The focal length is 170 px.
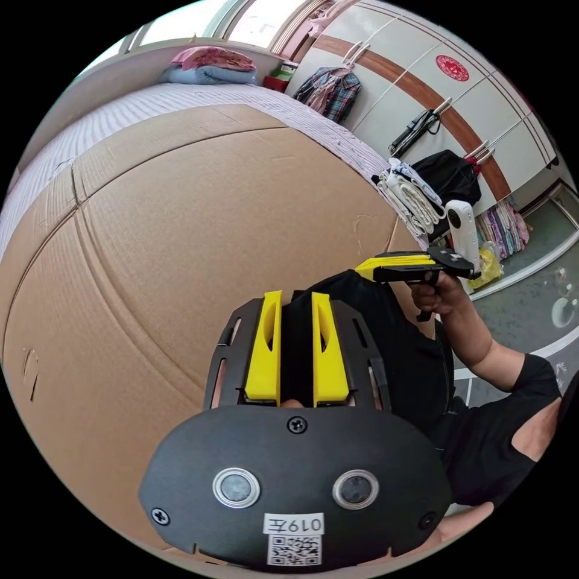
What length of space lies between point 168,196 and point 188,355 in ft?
0.90

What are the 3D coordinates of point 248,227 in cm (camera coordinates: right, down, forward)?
(-7.4, -11.5, 27.6)

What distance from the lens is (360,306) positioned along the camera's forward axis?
27.8 cm

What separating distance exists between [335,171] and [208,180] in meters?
0.43

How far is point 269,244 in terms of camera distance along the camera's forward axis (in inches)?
11.05

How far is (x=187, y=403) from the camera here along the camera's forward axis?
0.518 ft

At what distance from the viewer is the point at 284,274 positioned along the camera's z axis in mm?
273

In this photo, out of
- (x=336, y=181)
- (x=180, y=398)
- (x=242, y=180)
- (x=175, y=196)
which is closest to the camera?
(x=180, y=398)

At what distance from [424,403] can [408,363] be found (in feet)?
0.38

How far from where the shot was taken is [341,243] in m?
0.36

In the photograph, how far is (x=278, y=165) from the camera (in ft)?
1.24

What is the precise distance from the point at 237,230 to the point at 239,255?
50mm

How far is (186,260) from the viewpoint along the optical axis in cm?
21.5

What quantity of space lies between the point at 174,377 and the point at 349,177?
721mm

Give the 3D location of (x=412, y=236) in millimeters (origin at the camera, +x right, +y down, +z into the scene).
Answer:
(516, -241, 588)

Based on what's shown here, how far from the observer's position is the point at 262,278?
25.5 cm

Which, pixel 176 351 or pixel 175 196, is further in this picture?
pixel 175 196

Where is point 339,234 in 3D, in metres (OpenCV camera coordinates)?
(0.110, -0.136, 0.367)

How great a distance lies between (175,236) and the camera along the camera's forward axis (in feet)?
0.71

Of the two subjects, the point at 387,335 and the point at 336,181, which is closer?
the point at 387,335

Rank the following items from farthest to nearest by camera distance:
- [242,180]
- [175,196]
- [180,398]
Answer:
[242,180] > [175,196] > [180,398]

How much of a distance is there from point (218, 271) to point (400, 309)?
35.4cm
